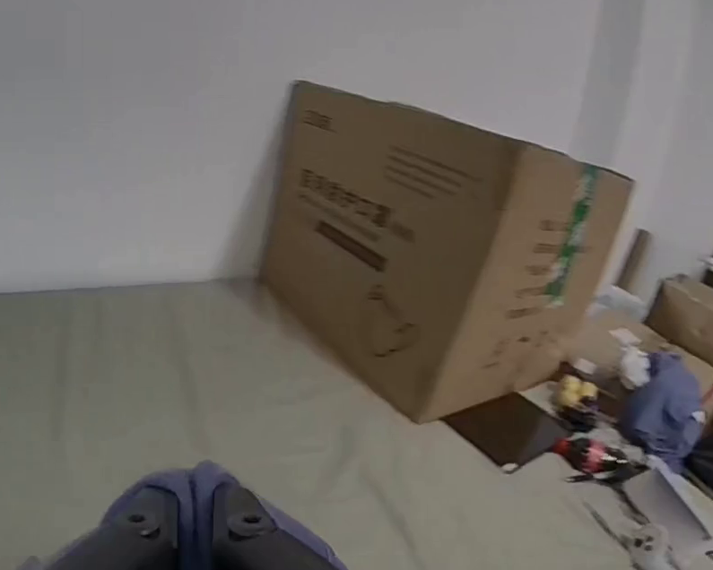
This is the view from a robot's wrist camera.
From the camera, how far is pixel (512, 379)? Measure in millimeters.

About 1054 mm.

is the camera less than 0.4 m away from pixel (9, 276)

No.

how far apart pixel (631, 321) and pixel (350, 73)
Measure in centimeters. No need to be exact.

About 120 cm.

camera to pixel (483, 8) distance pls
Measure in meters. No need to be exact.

About 1.41 m.

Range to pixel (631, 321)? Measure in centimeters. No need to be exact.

About 160 cm.

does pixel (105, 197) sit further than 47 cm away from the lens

Yes.

